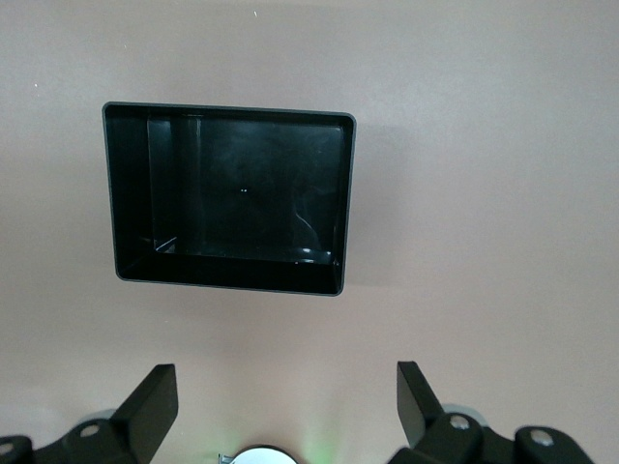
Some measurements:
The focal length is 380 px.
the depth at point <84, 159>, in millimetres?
592 mm
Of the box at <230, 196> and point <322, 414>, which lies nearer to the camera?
the box at <230, 196>
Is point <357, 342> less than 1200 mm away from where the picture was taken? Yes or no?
yes
